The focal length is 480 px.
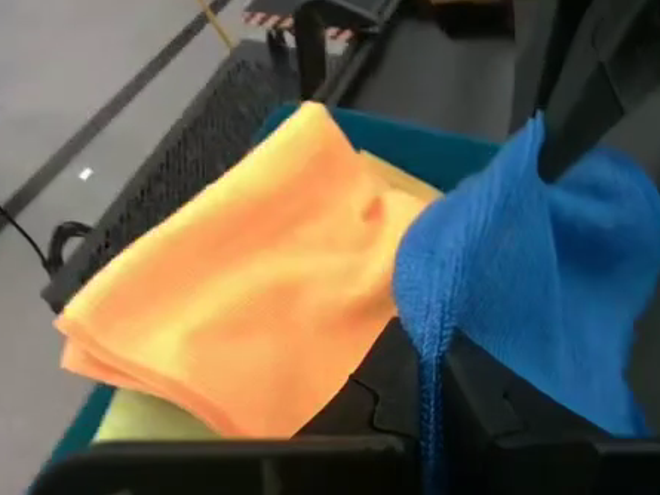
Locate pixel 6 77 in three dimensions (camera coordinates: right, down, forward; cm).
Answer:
(-110.3, -58.2, 176.4)

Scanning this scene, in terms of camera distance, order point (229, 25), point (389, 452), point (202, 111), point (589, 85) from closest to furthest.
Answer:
point (389, 452), point (589, 85), point (202, 111), point (229, 25)

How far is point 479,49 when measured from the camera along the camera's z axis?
15.56 inches

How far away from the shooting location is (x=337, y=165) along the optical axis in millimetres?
255

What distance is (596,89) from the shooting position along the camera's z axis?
0.481 feet

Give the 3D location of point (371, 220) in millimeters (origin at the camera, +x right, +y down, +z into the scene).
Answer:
(22, -14, 252)

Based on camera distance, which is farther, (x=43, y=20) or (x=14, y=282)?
(x=43, y=20)

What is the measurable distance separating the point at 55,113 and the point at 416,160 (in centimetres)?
169.0

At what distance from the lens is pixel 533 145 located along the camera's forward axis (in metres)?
0.14

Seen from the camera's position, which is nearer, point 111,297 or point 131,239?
point 111,297

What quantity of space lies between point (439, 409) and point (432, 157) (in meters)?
0.21

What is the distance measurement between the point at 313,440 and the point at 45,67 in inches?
83.00

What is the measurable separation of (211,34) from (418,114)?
168.4 centimetres

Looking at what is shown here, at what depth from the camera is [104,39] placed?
1860 mm

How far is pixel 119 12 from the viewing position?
6.430 feet

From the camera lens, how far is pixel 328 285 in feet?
0.76

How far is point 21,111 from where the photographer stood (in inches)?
65.16

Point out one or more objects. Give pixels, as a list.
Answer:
- orange towel [245, 270]
